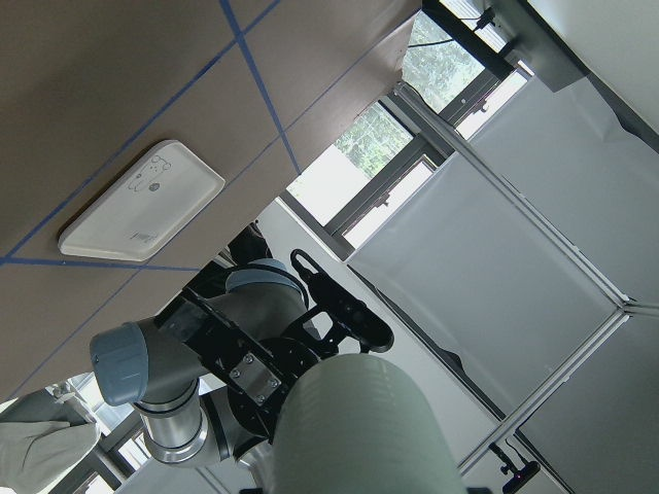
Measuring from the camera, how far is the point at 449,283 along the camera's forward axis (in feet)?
8.68

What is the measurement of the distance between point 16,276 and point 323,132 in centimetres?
76.4

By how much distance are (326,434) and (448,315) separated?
8.570 ft

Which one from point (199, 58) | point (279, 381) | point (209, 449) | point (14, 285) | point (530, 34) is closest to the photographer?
point (279, 381)

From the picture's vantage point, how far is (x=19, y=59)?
37.7 centimetres

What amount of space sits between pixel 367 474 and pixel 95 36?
44.0 centimetres

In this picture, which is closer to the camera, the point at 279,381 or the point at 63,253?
the point at 279,381

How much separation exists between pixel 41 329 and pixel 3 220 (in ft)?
1.27

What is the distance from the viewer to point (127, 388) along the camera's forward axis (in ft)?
1.52

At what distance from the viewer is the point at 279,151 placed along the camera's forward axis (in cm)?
105.4

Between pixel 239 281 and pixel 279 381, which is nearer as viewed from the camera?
pixel 279 381

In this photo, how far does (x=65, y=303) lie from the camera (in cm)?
81.9

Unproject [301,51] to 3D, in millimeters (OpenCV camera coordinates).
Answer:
(-44, -308, 746)

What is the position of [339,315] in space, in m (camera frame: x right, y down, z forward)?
(0.008, 0.056, 0.400)

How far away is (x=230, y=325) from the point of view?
32.0 cm

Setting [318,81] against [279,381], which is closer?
[279,381]

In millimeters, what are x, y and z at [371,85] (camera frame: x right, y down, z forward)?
(104, -407, 1192)

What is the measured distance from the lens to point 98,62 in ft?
1.46

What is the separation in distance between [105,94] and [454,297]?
7.823ft

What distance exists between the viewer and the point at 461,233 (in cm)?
264.5

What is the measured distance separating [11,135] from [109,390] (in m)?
0.25

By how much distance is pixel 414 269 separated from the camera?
2.66 meters

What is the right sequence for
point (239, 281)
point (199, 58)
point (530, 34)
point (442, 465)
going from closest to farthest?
point (442, 465)
point (239, 281)
point (199, 58)
point (530, 34)
